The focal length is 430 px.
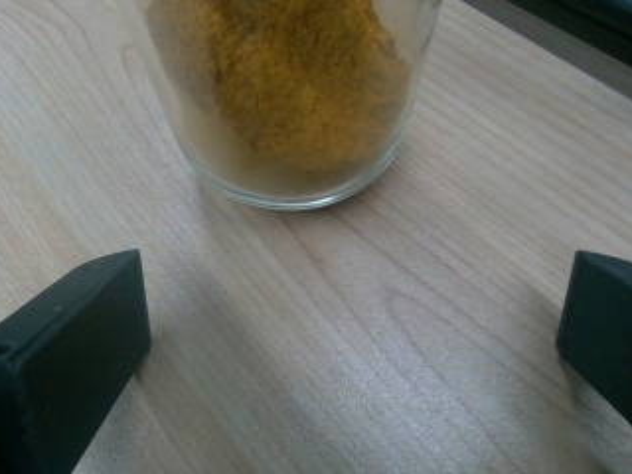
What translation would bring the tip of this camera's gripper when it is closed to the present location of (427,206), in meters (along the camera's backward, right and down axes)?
(-0.006, 0.023, -0.015)

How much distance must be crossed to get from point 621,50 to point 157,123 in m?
0.153

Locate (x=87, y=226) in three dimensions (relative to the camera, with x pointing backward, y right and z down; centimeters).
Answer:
(-11.5, -6.2, -0.3)

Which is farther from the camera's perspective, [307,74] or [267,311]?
[267,311]

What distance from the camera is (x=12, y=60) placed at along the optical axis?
0.146 metres

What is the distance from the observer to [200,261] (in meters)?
0.111

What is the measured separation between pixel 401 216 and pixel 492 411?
52mm

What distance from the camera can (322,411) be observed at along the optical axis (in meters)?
0.094

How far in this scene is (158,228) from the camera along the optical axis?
0.378 ft

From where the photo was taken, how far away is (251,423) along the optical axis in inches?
3.65

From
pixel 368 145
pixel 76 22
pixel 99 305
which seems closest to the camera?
pixel 99 305

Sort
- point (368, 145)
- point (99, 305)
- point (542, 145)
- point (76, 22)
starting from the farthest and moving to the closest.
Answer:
point (76, 22) > point (542, 145) > point (368, 145) > point (99, 305)

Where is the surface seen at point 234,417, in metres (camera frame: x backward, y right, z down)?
(-0.093, -0.018, 0.039)

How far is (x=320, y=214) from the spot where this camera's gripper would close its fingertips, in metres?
0.015

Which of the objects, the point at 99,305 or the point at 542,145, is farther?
the point at 542,145

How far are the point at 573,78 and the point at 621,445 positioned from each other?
112 mm

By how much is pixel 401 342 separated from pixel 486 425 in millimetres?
25

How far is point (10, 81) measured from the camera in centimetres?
14.1

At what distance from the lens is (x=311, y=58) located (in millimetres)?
74

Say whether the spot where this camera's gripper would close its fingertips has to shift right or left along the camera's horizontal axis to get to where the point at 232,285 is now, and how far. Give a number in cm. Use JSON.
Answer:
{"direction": "left", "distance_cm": 2.9}

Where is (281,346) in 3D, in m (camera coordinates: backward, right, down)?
(-0.100, -0.008, 0.026)

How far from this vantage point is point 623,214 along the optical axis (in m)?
0.117

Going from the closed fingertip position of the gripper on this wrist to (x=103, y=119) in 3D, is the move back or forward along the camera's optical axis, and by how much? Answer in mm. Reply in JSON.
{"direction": "forward", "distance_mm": 21}

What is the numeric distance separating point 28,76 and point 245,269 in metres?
0.106

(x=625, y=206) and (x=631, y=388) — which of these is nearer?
(x=631, y=388)

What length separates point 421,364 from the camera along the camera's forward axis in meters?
0.098

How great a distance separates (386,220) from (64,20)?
14.0cm
